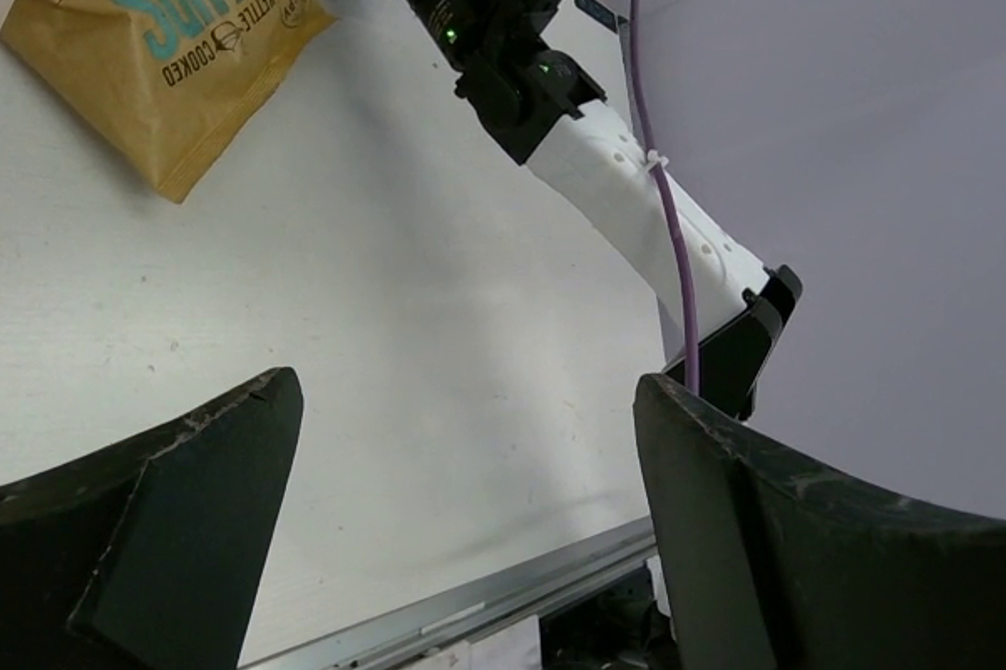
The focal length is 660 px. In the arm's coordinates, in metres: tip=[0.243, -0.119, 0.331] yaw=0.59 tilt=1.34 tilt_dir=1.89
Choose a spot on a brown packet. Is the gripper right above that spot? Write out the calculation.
Brown packet: pixel (156, 12)
Going straight down, the gripper lands at: (35, 465)
Gap right in the image: about -0.009 m (measured in the arm's xy plane; from this camera angle, the point appears right of the landing spot)
Gap up in the image: about 0.251 m
Image right, in the arm's axes = (cos(yaw), sin(yaw)) = (cos(0.59), sin(0.59)) = (0.831, 0.556)
Image up, in the arm's axes = (-sin(yaw), cos(yaw)) = (-0.556, 0.831)
Move = gap right * image right + gap up * image up = -0.009 * (0.831, 0.556) + 0.251 * (-0.556, 0.831) = (-0.147, 0.204) m
Target = tip + move = (0.243, -0.119) + (-0.147, 0.204) = (0.096, 0.085) m
Length of the move = sqrt((-0.147)^2 + 0.204^2) = 0.251 m
Lined up (within 0.02 m)? 0.251 >= 0.02, so no
